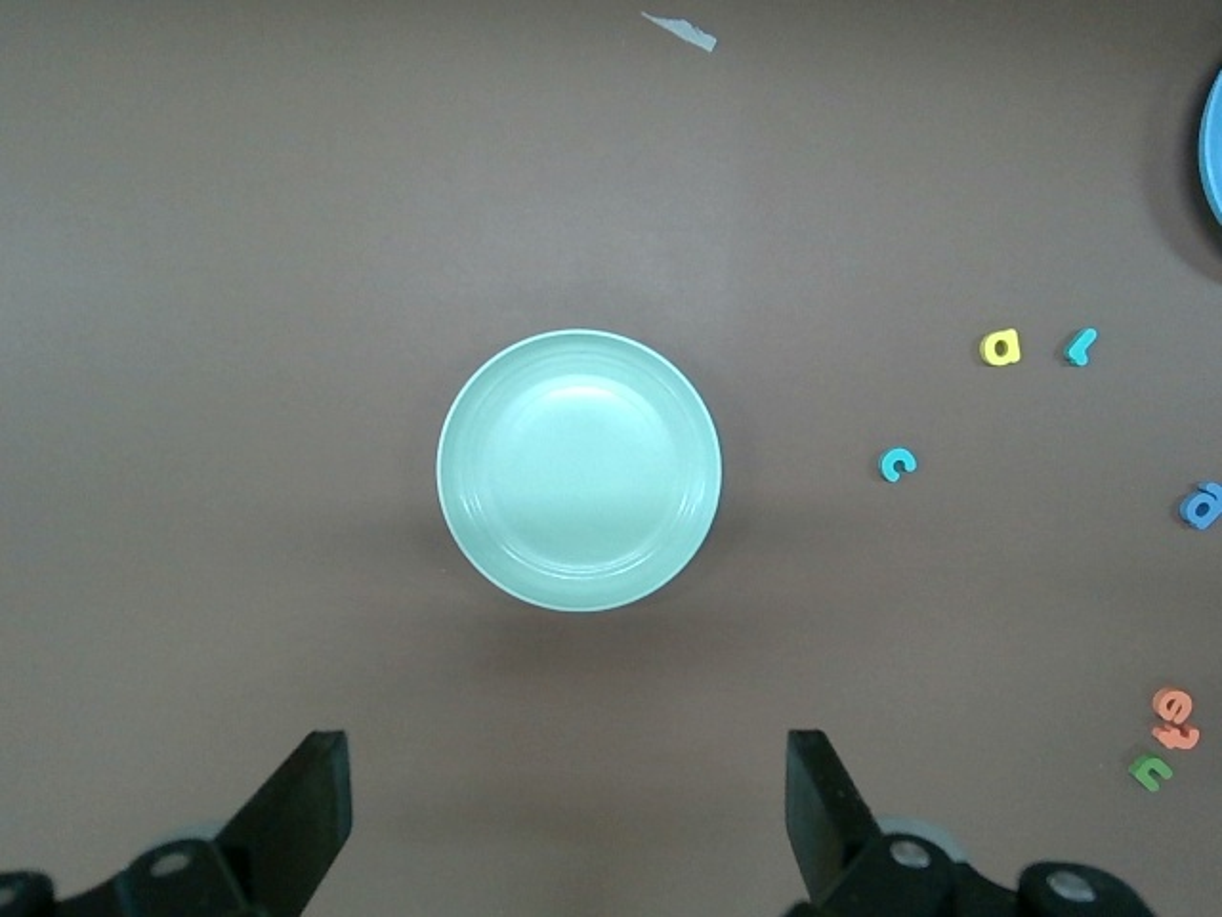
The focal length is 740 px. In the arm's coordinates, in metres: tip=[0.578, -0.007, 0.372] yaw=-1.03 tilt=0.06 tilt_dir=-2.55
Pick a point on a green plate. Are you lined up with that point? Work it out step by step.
Green plate: at (579, 470)
Spot straight below the gripper: (601, 475)
Offset right in the image ≈ -0.015 m
Offset up in the image ≈ 0.003 m
Image right, in the arm's axes = (cos(yaw), sin(yaw)) = (cos(-1.03), sin(-1.03)) = (0.515, -0.857)
Image up, in the arm's axes = (-sin(yaw), cos(yaw)) = (0.857, 0.515)
Move = offset right × image right + offset up × image up = -0.015 × (0.515, -0.857) + 0.003 × (0.857, 0.515) = (-0.005, 0.014) m
New position = tip + move = (0.578, -0.007) + (-0.005, 0.014) = (0.573, 0.007) m
Distance to move = √((-0.005)² + 0.014²) = 0.015 m
Lined up (within 0.02 m)? 0.015 < 0.02, so yes
